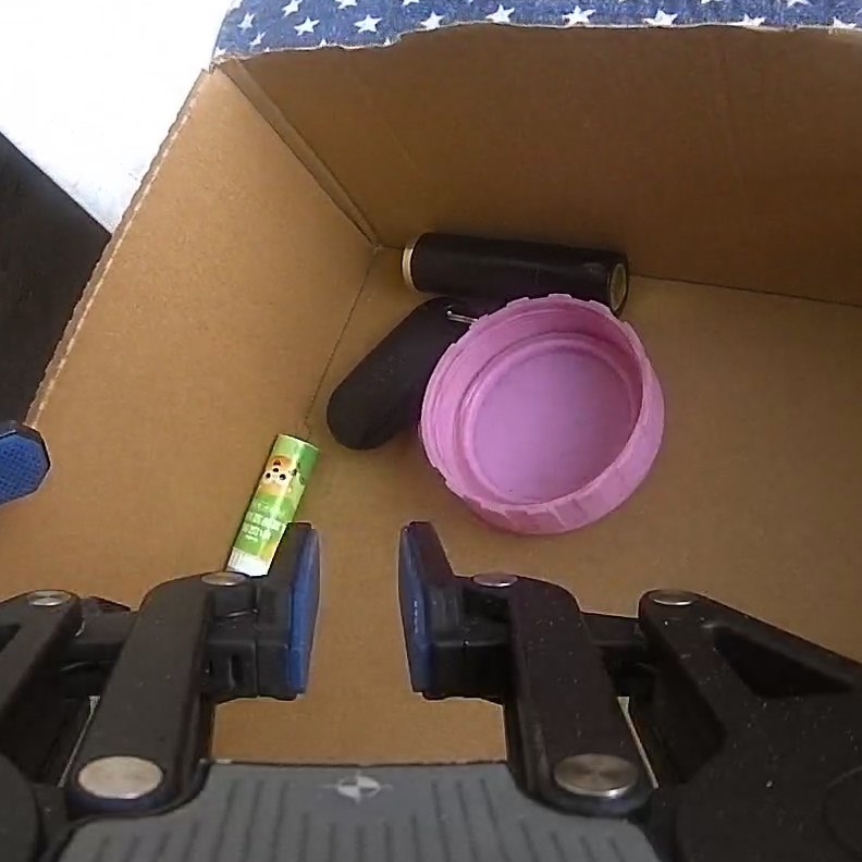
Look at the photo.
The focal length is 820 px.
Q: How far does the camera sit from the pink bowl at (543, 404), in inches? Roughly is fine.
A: The camera is 10 in from the pink bowl at (543, 404).
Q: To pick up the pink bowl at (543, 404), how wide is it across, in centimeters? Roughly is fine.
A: My estimate is 7 cm.
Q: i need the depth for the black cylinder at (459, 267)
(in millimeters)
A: Approximately 279 mm.
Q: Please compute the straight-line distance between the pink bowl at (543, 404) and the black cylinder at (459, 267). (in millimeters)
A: Looks like 58 mm.
